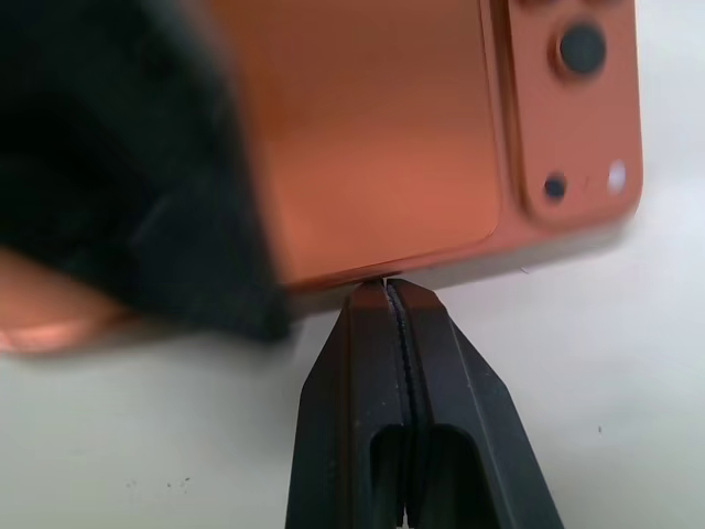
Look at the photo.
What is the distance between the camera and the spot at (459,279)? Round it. 10cm
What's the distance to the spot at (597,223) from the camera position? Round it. 10cm
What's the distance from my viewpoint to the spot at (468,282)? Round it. 10cm
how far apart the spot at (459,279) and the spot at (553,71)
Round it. 5cm
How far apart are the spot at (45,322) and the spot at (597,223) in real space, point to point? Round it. 12cm
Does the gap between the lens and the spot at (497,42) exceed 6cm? yes
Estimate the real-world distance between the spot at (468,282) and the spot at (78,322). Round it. 8cm
